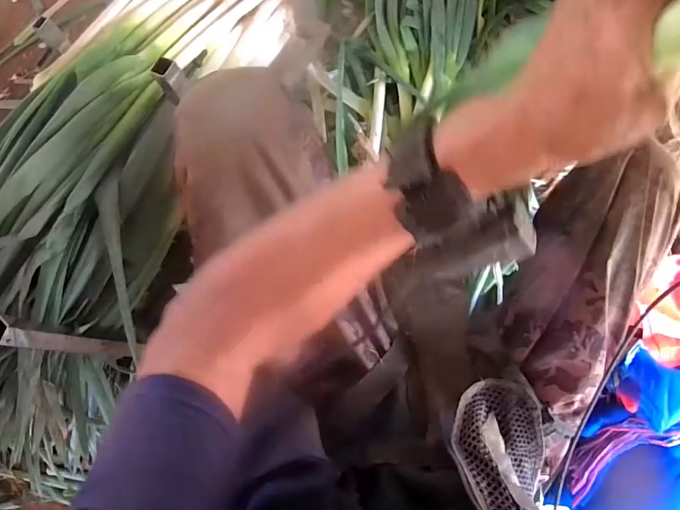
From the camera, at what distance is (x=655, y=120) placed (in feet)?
0.552

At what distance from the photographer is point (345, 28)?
0.964 metres

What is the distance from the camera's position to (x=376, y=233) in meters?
0.227

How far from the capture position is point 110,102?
501 mm

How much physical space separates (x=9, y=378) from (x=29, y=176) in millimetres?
351

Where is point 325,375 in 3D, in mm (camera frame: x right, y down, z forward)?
(-12, 118, 433)

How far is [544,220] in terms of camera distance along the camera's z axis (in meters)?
0.485

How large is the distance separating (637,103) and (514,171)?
7.1 cm

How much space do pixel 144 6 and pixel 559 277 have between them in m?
0.730

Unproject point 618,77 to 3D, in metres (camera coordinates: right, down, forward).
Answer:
(0.126, -0.072, 0.160)

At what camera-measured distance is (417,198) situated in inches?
8.44

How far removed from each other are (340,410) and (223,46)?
55.3 cm

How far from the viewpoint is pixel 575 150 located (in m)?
0.185

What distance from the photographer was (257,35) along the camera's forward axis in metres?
0.677

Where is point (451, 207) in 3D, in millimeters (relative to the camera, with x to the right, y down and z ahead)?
(57, -23, 224)

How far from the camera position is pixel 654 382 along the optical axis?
0.638m

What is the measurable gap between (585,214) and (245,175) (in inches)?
13.65
